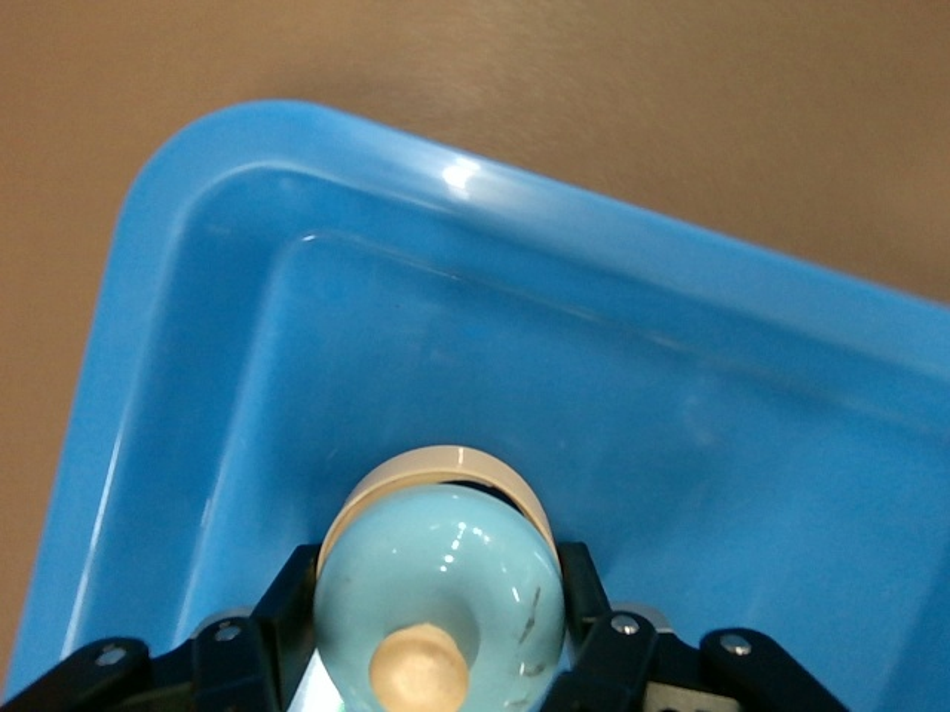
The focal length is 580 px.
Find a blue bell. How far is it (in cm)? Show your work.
Pixel: (440, 594)
Opposite edges: (316, 578), (561, 578)
Apparent size = 561 − 316 = 245 px
Actual size ≈ 5.3 cm
Distance = focal length × actual size ÷ apparent size = 580 × 5.3 ÷ 245 = 12.5 cm
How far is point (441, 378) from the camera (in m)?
0.151
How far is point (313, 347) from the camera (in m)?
0.151
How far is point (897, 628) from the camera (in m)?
0.154
